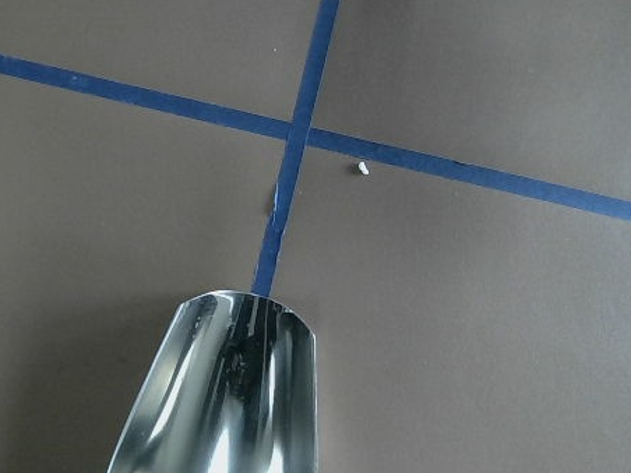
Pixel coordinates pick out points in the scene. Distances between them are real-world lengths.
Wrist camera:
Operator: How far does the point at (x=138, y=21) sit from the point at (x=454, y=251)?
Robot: 20.8 centimeters.
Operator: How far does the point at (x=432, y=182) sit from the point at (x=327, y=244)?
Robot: 6.5 centimeters.
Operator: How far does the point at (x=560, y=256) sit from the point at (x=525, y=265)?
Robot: 2.0 centimeters.
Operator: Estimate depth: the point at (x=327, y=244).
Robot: 34.2 centimeters.
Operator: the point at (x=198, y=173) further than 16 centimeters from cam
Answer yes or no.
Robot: Yes.
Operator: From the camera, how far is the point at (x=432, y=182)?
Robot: 34.9 centimeters.
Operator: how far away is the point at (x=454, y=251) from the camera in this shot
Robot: 34.6 centimeters.
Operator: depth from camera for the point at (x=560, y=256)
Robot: 35.0 centimeters.
